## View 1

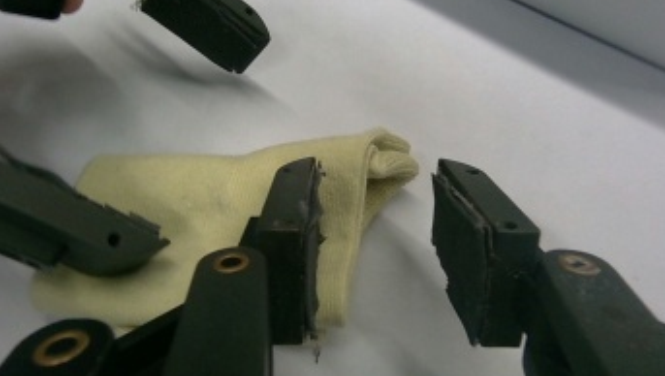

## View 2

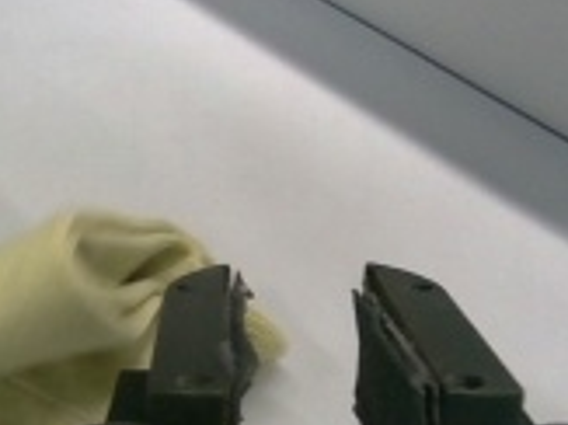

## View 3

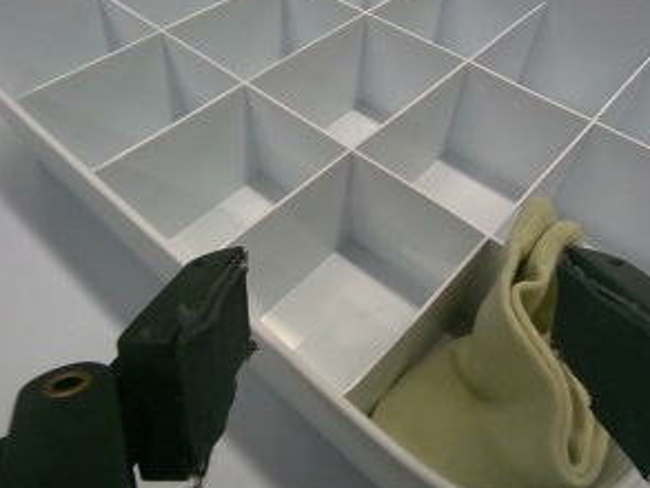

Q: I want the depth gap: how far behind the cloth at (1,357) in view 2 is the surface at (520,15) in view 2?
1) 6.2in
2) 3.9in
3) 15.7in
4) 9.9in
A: 2
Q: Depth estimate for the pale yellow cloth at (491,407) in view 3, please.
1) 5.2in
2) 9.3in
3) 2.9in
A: 1
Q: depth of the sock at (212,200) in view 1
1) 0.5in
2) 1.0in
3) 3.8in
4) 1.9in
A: 3
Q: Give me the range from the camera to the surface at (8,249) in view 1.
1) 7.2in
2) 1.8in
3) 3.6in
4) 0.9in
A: 3
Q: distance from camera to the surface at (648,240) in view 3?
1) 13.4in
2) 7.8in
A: 2
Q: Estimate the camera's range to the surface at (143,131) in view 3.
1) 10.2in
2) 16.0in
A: 1
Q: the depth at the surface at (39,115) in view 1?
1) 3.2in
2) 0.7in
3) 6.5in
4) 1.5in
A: 3
